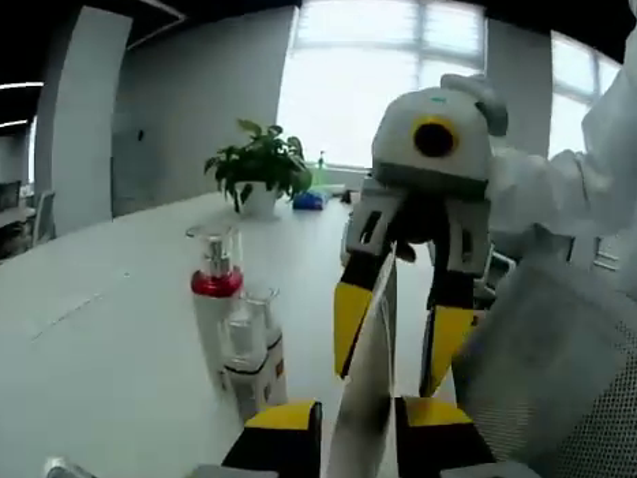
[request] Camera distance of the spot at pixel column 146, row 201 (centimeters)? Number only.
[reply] 297.0
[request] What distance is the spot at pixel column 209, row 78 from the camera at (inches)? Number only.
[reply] 99.3
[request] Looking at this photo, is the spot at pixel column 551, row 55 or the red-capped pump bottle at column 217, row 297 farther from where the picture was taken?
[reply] spot at pixel column 551, row 55
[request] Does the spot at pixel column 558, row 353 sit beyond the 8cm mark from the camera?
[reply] Yep.
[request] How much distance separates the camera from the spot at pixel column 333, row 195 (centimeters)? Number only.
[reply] 167.5
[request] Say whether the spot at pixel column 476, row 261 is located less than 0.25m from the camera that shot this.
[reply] Yep.
